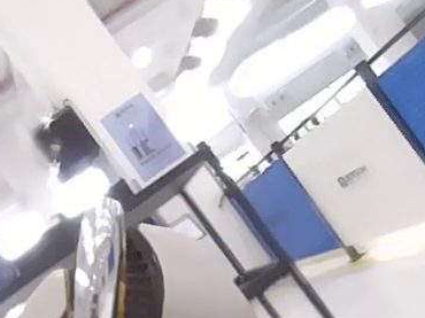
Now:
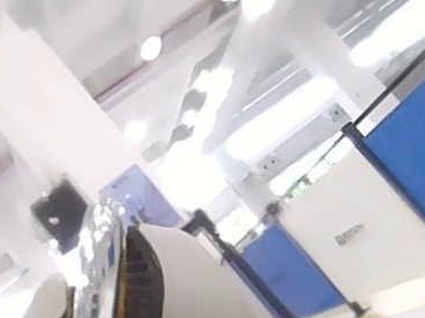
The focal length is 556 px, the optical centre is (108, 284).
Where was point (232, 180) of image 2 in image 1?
[238, 116]
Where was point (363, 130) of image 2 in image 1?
[377, 69]
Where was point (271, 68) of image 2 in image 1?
out of view
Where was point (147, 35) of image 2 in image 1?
out of view
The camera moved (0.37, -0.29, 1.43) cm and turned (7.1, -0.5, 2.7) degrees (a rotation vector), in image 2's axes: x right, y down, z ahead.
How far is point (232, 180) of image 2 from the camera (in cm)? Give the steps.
Match in image 1: (238, 116)
Lens distortion: small
Without the rotation = (238, 116) rotated by (-7.1, 0.5, -2.7) degrees = (233, 183)
Parallax in y = 183 - 180 = 3 px, too small to triangulate
Depth ~ 544.8 cm
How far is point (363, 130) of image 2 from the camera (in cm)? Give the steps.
Match in image 1: (377, 69)
Lens distortion: too large to triangulate
Depth ~ 320.1 cm
